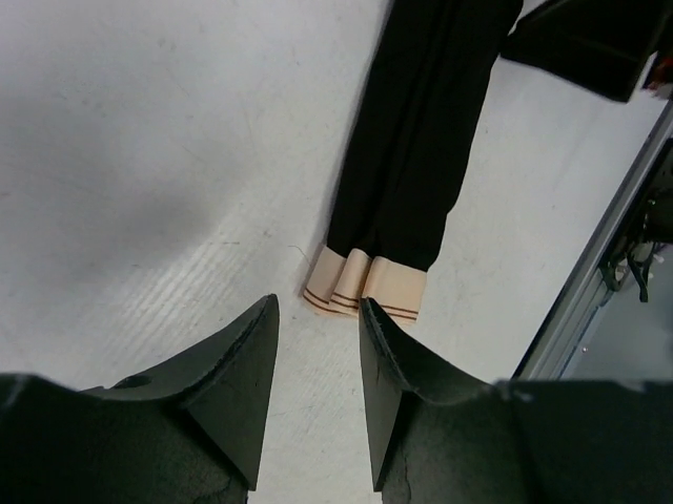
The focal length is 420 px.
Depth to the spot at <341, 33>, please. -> 21.6 cm
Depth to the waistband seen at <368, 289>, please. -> 23.6 cm
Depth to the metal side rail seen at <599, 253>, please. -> 46.8 cm
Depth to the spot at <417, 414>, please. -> 4.7 cm
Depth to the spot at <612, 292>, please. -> 51.4 cm
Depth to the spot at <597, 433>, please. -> 3.1 cm
